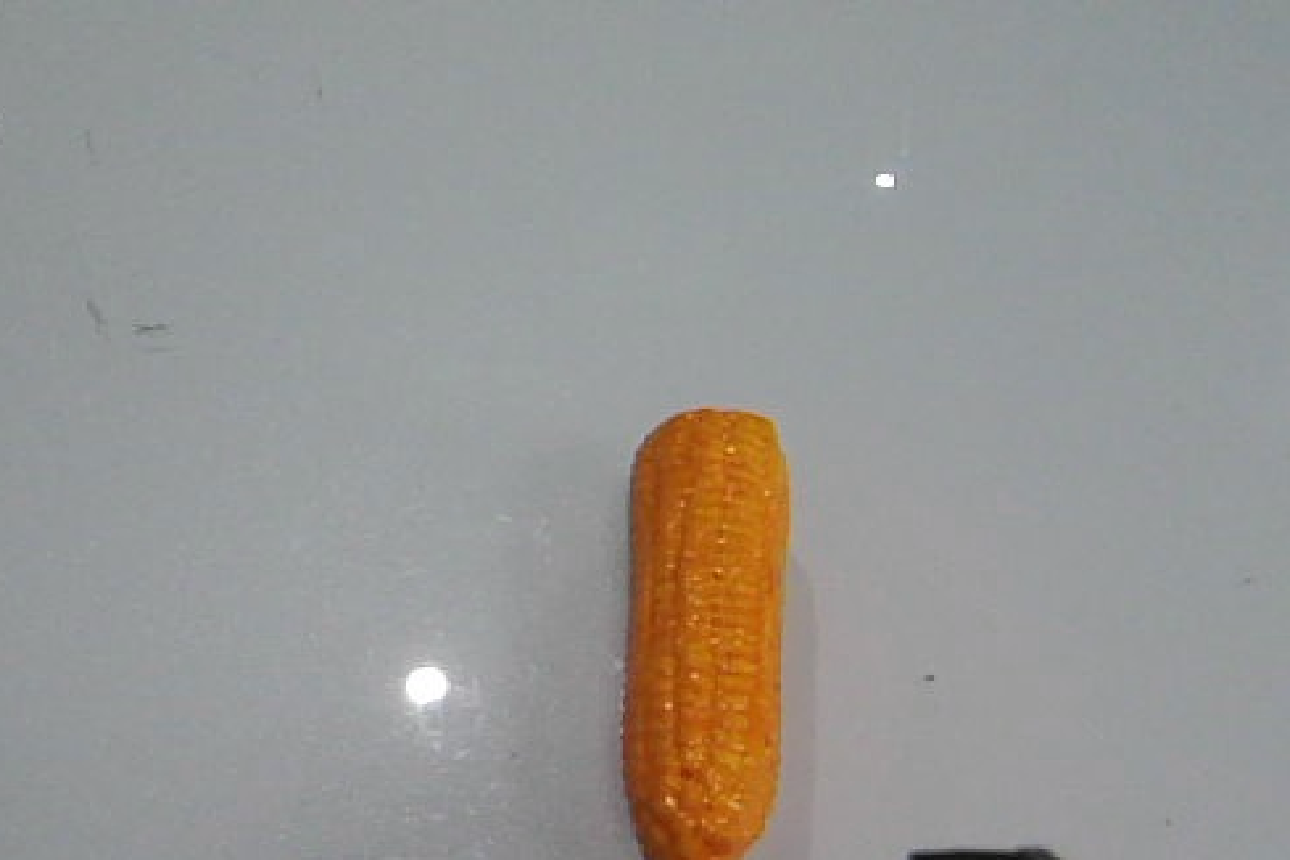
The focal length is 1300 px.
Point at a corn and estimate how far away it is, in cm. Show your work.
Position in the image: (708, 481)
Edge pixels: (628, 650), (779, 655)
Size in the image = √((779 − 628)² + (655 − 650)²) = 151 px
Physical size ≈ 3.7 cm
Depth = focal length × physical size / size in the image = 1300 × 3.7 / 151 = 31.9 cm
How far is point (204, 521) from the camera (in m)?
0.385
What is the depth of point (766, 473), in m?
0.342
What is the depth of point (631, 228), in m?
0.461
